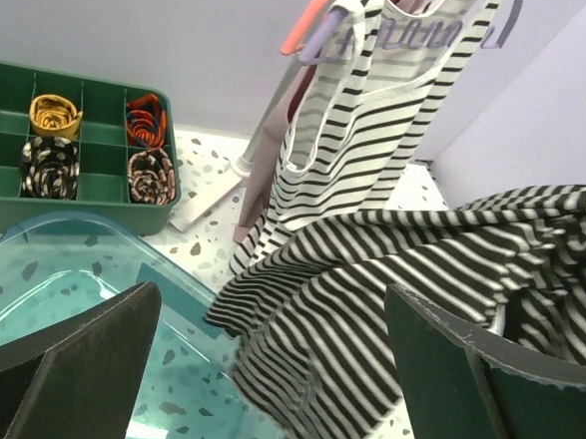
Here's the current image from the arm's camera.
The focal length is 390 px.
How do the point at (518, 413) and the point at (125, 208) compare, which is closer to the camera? point at (518, 413)
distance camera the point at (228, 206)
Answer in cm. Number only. 65.4
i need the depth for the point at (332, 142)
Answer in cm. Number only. 40.8
